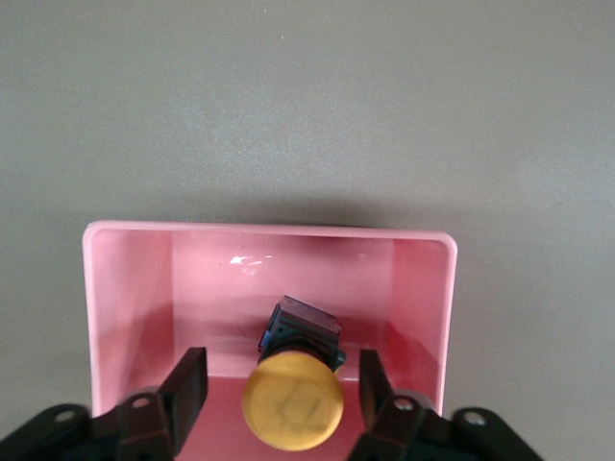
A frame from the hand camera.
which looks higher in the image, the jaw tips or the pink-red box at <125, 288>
the pink-red box at <125, 288>
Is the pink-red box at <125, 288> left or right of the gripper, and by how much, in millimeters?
left by 72 millimeters
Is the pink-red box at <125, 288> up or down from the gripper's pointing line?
up
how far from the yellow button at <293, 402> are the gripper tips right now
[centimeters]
approximately 2.7 centimeters
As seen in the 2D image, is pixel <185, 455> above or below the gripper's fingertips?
below
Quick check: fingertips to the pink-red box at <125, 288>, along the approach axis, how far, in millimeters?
approximately 8 millimeters
